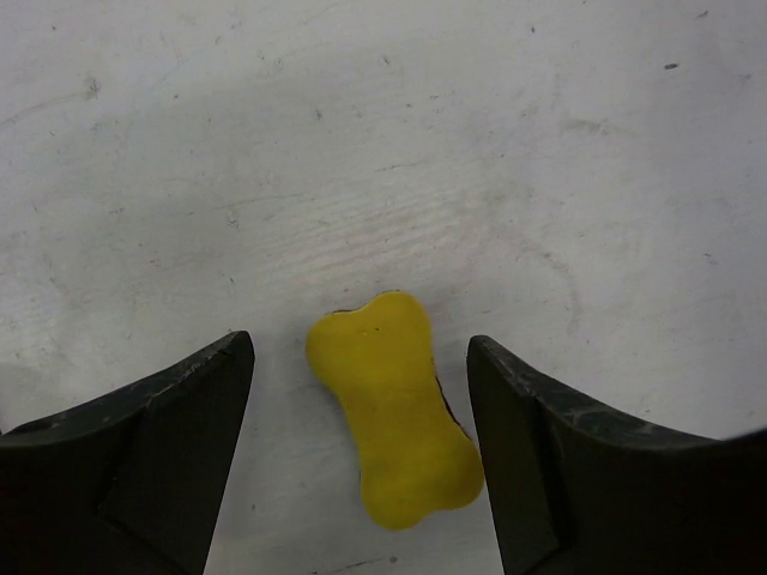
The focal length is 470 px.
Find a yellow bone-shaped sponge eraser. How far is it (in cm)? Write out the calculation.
Position in the image: (368, 352)
Endpoints: (356, 310), (435, 511)
Size in pixels = √((435 − 356)² + (511 − 310)²) = 216 px
Actual size ≈ 6.8 cm
Depth = focal length × actual size ÷ size in pixels = 470 × 6.8 ÷ 216 = 14.8 cm
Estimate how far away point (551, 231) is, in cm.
16.5
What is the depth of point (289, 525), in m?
0.163
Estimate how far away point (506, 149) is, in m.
0.165
